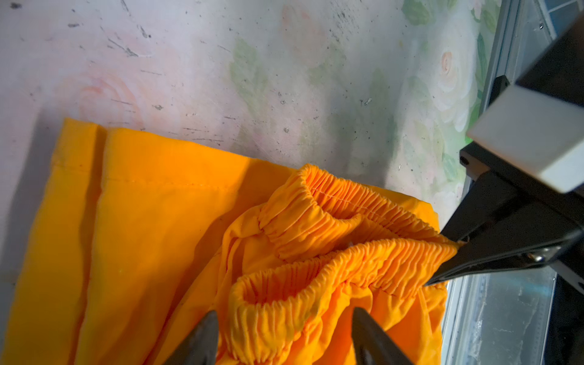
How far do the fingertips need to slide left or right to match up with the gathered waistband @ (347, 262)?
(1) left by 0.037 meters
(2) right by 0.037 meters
2
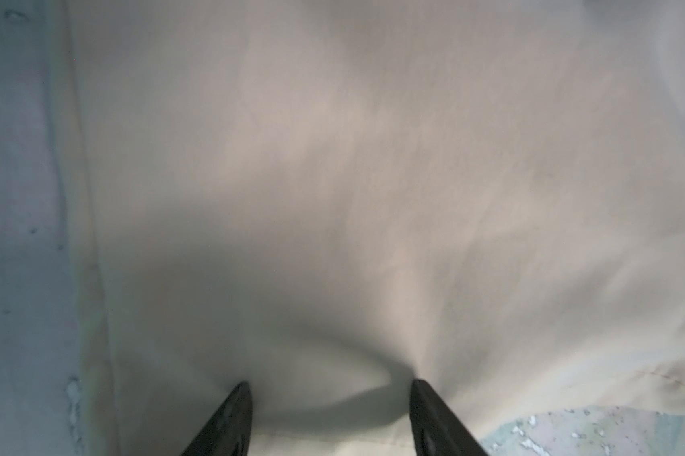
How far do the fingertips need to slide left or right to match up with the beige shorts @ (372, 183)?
right by 0.014 meters
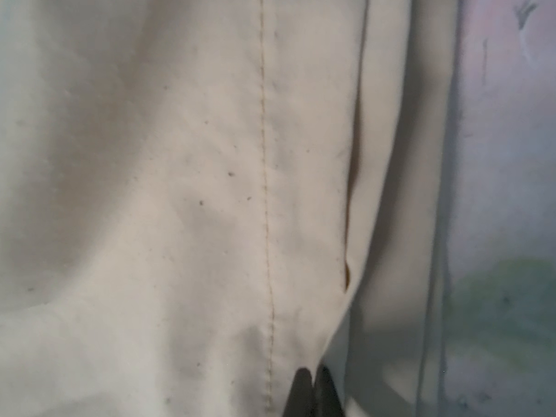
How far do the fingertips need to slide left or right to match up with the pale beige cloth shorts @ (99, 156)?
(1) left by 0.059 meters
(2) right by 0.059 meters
1
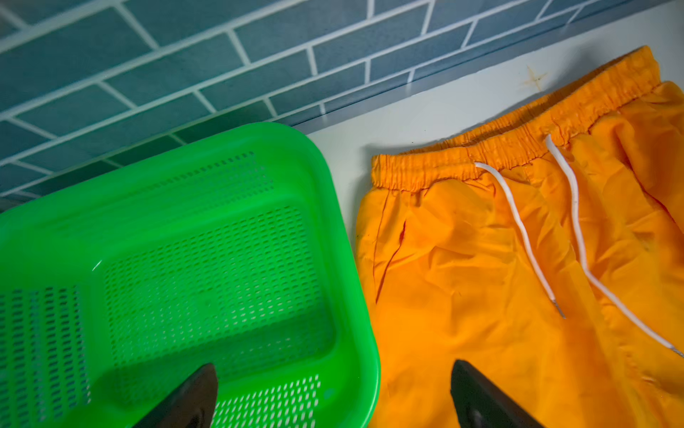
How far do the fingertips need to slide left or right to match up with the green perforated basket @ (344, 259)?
right by 0.011 meters
